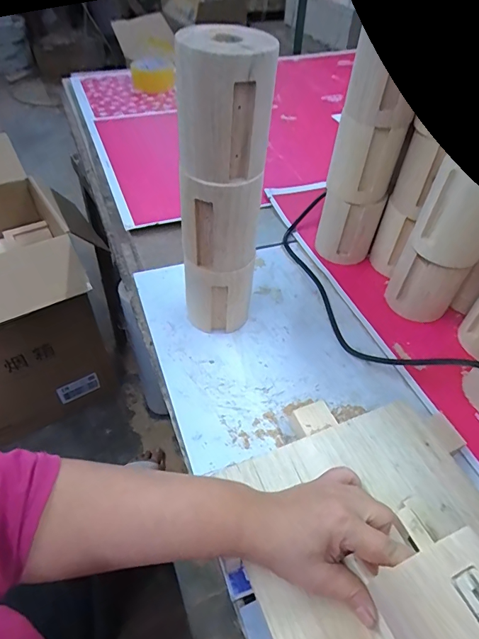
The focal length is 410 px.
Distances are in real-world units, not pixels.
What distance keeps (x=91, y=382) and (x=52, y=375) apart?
11.7cm

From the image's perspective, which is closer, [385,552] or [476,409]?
[385,552]

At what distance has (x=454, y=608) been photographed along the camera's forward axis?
229 millimetres

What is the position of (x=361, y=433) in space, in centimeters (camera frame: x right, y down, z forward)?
(11.7, 10.9, 39.5)

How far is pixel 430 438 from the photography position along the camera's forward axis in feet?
1.284

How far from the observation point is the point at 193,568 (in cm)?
94.2

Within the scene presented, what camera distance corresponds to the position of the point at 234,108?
0.329 metres

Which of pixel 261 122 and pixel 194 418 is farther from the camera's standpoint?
pixel 194 418

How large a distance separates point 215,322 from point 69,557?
0.290 metres

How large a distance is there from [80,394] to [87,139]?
0.662 meters

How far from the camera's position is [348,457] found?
0.377m

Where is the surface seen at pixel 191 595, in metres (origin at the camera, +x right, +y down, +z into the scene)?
(-0.107, 0.620, 0.924)

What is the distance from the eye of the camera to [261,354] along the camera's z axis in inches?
19.17

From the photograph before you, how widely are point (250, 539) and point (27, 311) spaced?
626mm

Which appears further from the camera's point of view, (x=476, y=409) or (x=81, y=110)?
(x=81, y=110)

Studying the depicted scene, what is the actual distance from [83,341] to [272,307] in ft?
2.180

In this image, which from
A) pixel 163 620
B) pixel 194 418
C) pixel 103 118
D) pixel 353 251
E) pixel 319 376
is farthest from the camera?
pixel 103 118

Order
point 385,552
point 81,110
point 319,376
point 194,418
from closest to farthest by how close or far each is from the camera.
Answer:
point 385,552 → point 194,418 → point 319,376 → point 81,110

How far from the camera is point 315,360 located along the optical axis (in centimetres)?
48.7

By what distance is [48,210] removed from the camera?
1.029 m

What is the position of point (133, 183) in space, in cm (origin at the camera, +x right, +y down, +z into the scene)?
(-31.9, -41.1, 124.0)

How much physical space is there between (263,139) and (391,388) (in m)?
0.297

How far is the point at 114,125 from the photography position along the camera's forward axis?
0.996 m
